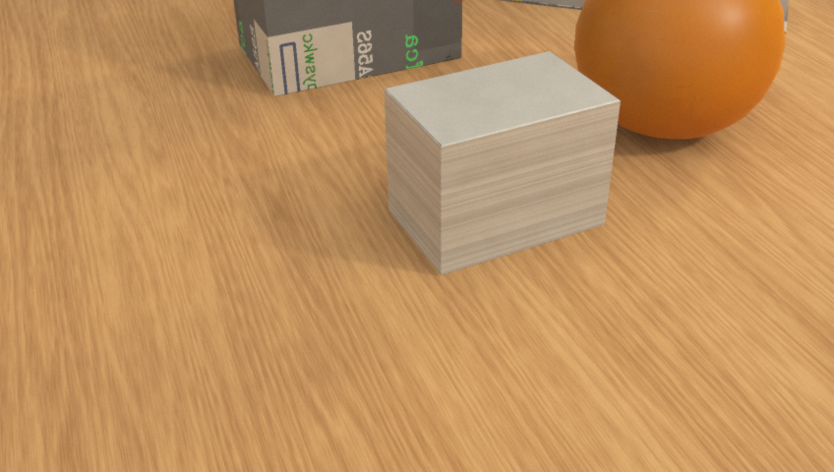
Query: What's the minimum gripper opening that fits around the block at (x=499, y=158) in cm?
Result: Approximately 8.4 centimeters.
